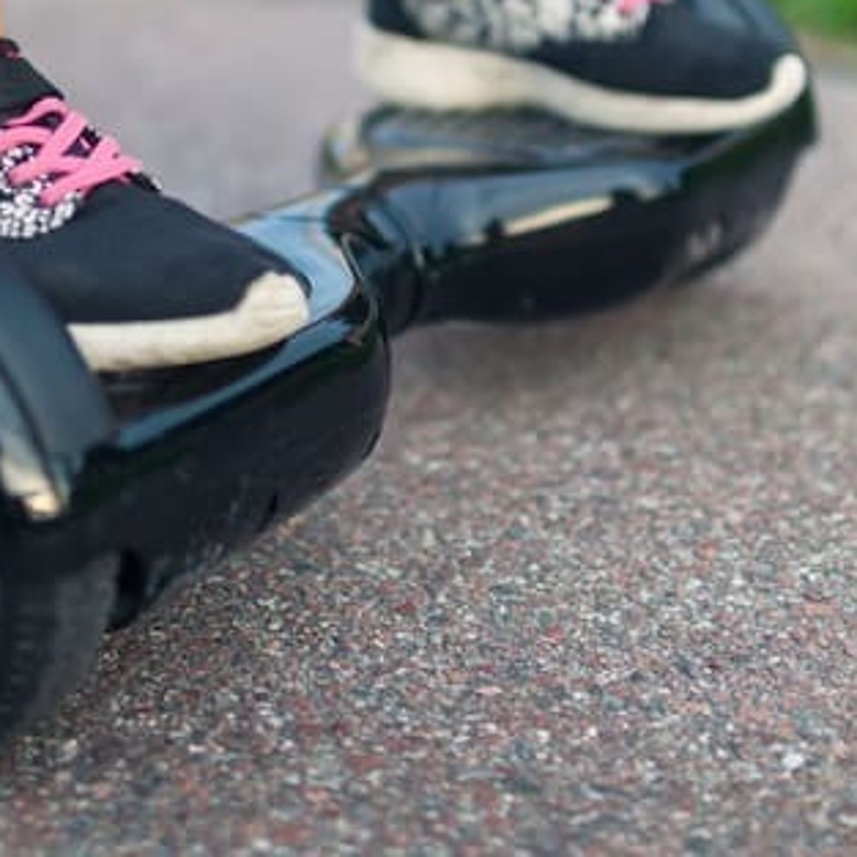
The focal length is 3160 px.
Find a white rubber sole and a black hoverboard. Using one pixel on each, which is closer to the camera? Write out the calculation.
White rubber sole: pixel (551, 88), depth ≈ 157.5 cm
Black hoverboard: pixel (56, 477), depth ≈ 111.1 cm
Depths: 111.1 < 157.5
Closer to the camera: black hoverboard
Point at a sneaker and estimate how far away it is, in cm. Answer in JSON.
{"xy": [39, 206], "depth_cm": 121.5}
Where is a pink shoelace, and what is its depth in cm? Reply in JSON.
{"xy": [58, 151], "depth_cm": 123.4}
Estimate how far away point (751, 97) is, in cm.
154.5
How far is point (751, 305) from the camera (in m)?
1.657
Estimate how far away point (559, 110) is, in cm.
157.7
